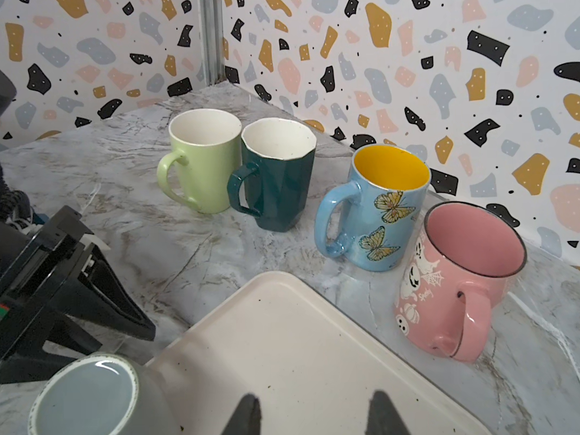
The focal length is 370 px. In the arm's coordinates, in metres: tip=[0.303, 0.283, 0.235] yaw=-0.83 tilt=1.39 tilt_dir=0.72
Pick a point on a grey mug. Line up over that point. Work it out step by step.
Grey mug: pixel (96, 433)
Spot straight below the gripper: below the picture
Error right in the picture ~ -0.100 m
Error up in the picture ~ 0.041 m
Picture right, in the arm's axes = (cos(yaw), sin(yaw)) = (cos(-0.83), sin(-0.83)) = (0.675, -0.738)
Picture up, in the arm's axes = (-sin(yaw), cos(yaw)) = (0.738, 0.675)
Move = error right * picture right + error up * picture up = -0.100 * (0.675, -0.738) + 0.041 * (0.738, 0.675) = (-0.037, 0.101) m
New position = tip + move = (0.303, 0.283) + (-0.037, 0.101) = (0.266, 0.384) m
Distance to move = sqrt((-0.037)**2 + 0.101**2) = 0.108 m
Already lined up (within 0.02 m)? 0.108 >= 0.02, so no
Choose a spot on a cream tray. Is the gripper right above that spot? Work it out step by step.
Cream tray: pixel (310, 320)
Spot straight below the gripper: below the picture
Error right in the picture ~ 0.021 m
Error up in the picture ~ 0.181 m
Picture right, in the arm's axes = (cos(yaw), sin(yaw)) = (cos(-0.83), sin(-0.83)) = (0.675, -0.738)
Picture up, in the arm's axes = (-sin(yaw), cos(yaw)) = (0.738, 0.675)
Move = error right * picture right + error up * picture up = 0.021 * (0.675, -0.738) + 0.181 * (0.738, 0.675) = (0.148, 0.107) m
New position = tip + move = (0.303, 0.283) + (0.148, 0.107) = (0.451, 0.390) m
Distance to move = sqrt(0.148**2 + 0.107**2) = 0.183 m
Lined up (within 0.02 m)? 0.183 >= 0.02, so no
